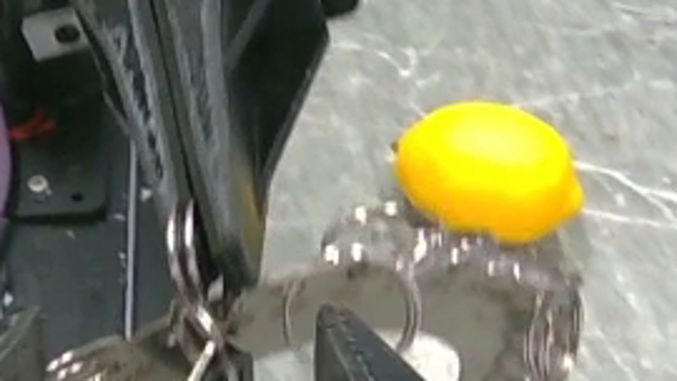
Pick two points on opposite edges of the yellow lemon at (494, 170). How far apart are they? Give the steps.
Real span ≈ 8.9 cm
Edge pixels: (397, 146), (582, 193)
Span in the image = √((582 - 397)² + (193 - 146)²) = 191 px
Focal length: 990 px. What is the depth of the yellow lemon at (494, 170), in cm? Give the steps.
Depth = focal length × real span / span in the image = 990 × 8.9 / 191 = 46.1 cm
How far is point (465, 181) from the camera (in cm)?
46.2
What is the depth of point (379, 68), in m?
0.577
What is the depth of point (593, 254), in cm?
49.0
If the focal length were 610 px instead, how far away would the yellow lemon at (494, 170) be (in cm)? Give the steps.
Depth = focal length × real span / span in the image = 610 × 8.9 / 191 = 28.4 cm
